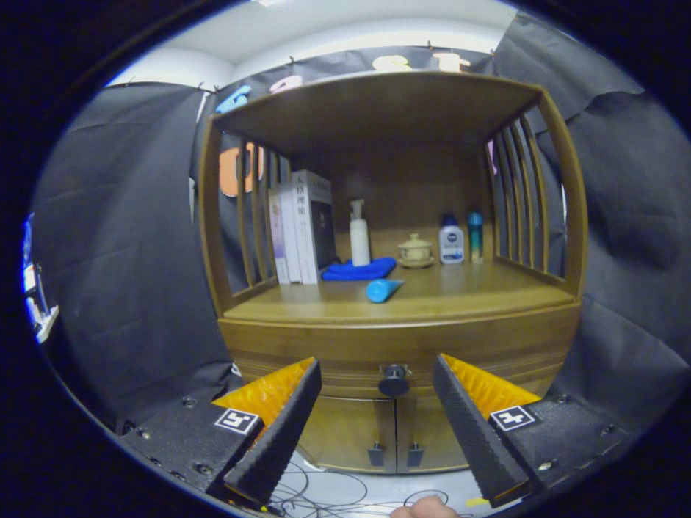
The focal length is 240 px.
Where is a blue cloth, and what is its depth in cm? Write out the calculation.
Location: (343, 272)
Opposite edges: (323, 272), (394, 267)
Size in pixels = √((394 − 323)² + (272 − 267)²) = 71 px
Actual size ≈ 15.3 cm
Distance from the camera = focal length × actual size ÷ size in pixels = 240 × 15.3 ÷ 71 = 51.7 cm
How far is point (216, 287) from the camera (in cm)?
29.9
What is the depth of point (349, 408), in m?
0.302
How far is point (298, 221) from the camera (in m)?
0.454
